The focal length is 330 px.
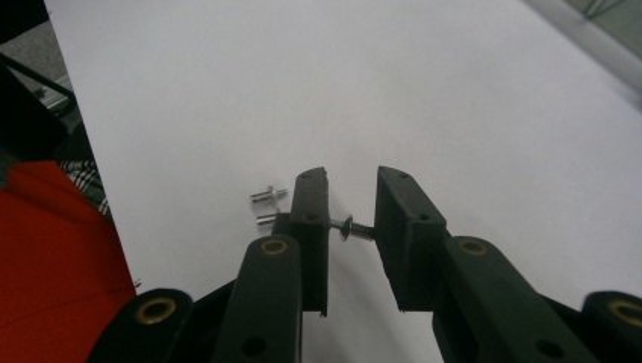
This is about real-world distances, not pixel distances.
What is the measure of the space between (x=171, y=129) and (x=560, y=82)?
0.193m

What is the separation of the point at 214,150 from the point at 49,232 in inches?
3.94

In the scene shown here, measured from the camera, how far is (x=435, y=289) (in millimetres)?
75

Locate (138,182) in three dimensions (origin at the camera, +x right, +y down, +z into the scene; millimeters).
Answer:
(-91, 0, 164)

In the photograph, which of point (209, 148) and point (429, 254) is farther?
point (209, 148)

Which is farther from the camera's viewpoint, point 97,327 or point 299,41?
point 299,41

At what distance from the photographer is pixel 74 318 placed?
0.143m

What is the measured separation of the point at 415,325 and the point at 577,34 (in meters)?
0.161

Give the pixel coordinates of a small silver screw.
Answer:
(356,227)

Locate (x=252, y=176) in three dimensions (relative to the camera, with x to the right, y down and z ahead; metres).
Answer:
(-0.032, -0.003, 0.157)

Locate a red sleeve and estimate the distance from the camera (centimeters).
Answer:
[53,265], 15.8 centimeters

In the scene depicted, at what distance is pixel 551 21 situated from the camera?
16.5 centimetres

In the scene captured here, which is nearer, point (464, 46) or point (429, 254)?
point (429, 254)

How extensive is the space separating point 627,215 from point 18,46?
58.20 inches

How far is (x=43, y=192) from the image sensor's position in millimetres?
226

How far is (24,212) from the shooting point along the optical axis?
0.604ft

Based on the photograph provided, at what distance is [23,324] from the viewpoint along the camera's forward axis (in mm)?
136

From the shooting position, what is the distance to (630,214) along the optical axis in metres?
0.129

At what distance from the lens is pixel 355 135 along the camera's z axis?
15.8 cm
